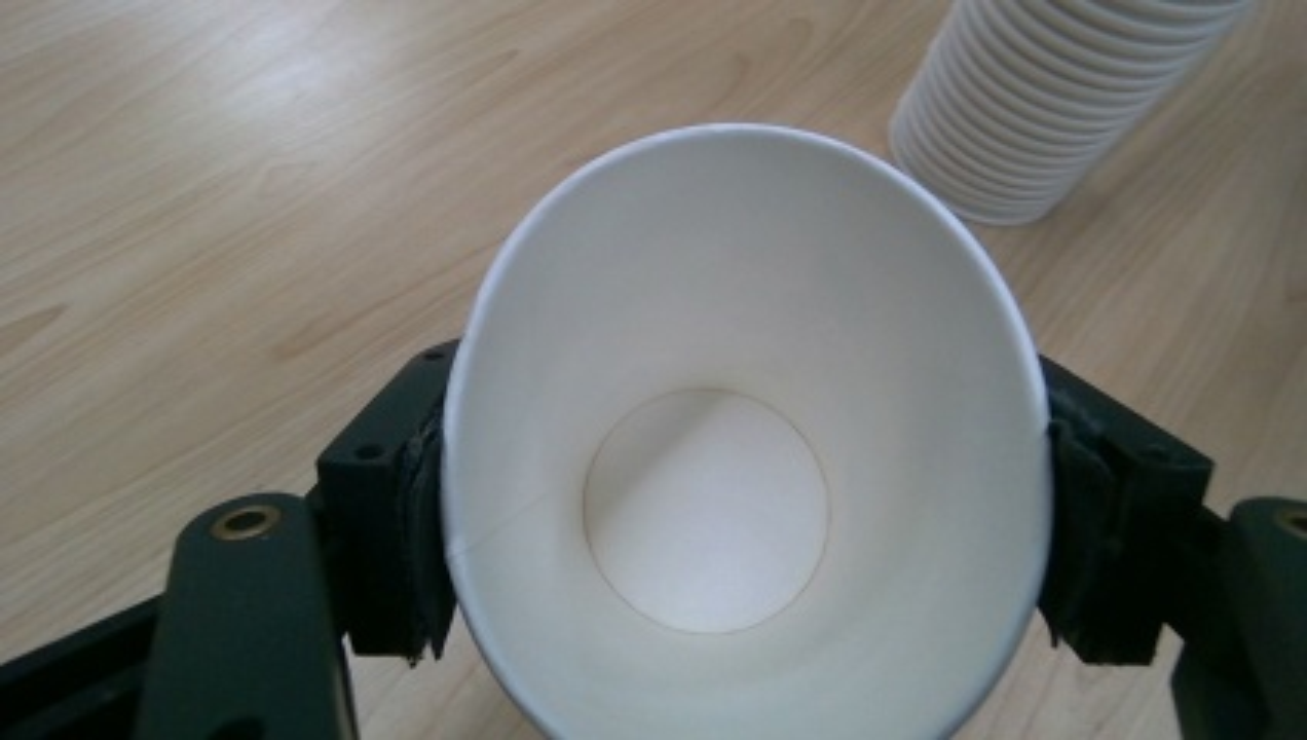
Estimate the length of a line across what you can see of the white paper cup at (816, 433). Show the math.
Actual size ≈ 6.8 cm
Edges: (445, 433), (1043, 433)
Size in pixels = 1043 - 445 = 598 px
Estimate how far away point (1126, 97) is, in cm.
20.3
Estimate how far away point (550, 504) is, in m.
0.10
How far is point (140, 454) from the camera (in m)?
0.18
